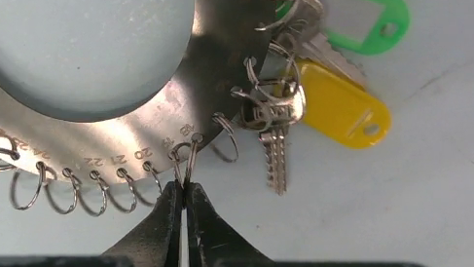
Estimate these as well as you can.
Q: Any idea how wide the yellow tag at pixel column 343, row 111 is?
A: 22 mm
Q: Depth reading at the green tag at pixel column 366, row 19?
A: 133 mm
Q: Give me the range from the camera to the yellow tag at pixel column 343, row 111.
A: 148 mm
